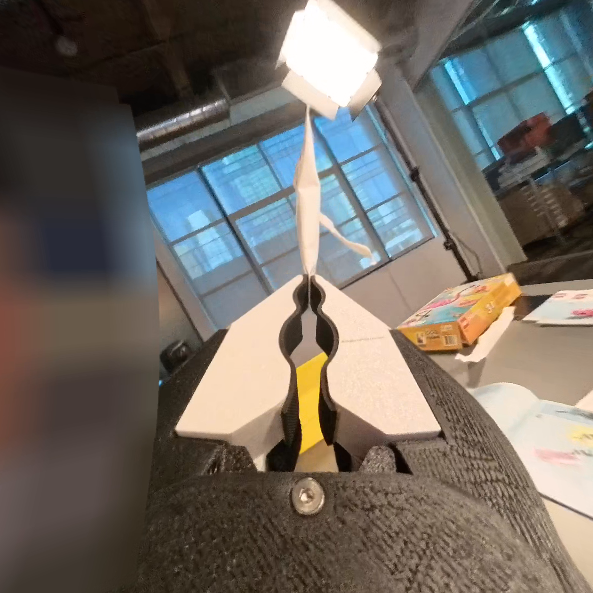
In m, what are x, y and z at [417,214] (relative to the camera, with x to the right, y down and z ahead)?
(1.597, -1.079, 3.618)

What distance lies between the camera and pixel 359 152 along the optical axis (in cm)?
359.5

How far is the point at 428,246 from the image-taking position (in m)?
3.51

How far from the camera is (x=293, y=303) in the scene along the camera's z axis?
0.364ft

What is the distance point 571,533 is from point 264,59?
3.26 metres

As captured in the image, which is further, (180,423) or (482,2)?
(482,2)

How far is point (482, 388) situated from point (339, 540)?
0.47 meters

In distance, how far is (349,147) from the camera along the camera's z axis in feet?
11.74

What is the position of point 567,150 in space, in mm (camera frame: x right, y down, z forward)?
(3082, -1667, 3061)

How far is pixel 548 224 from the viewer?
306.4 cm

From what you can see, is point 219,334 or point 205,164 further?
point 205,164

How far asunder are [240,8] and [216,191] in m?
1.56

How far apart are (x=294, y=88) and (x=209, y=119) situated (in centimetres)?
187.3

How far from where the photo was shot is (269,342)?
0.09 meters

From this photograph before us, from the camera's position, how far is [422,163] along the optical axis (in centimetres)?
346.7

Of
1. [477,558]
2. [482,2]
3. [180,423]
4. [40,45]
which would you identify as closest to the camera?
[477,558]

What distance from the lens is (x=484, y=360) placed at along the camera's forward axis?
495mm
